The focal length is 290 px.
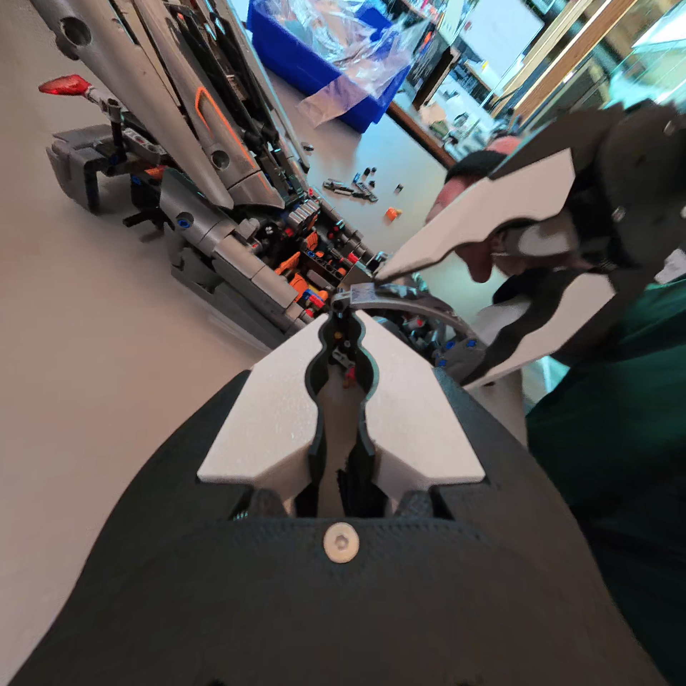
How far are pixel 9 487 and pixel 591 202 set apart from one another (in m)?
0.27

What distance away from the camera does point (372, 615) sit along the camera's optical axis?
0.136 ft

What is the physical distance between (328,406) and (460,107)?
265.2 cm

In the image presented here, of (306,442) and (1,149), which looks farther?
(1,149)

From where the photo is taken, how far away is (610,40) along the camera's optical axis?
4.14m

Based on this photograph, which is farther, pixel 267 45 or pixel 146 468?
pixel 267 45

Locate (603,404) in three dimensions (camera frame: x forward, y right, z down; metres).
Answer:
(0.256, 0.232, 0.055)

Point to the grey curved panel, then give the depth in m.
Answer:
(404, 302), 0.137 m

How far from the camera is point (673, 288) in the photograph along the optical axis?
274mm

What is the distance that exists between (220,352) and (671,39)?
663.4 cm

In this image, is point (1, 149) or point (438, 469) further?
point (1, 149)

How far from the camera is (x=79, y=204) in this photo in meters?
0.17

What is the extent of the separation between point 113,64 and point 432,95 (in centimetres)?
182.6

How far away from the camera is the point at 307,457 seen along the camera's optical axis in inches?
2.71

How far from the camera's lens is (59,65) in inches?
8.43

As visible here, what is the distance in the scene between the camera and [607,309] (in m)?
0.15

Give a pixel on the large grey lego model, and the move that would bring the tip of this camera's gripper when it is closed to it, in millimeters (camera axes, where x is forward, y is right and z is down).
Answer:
[208, 155], offset (-8, -68, -78)

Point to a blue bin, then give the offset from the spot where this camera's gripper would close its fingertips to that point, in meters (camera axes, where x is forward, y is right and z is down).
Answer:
(297, 55), offset (0.228, -0.061, -0.363)

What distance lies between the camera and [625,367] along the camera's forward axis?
0.848 feet

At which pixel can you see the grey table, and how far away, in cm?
(93, 334), 14.1 cm

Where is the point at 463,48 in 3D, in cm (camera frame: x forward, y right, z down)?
(411.3, 172.3, -420.4)
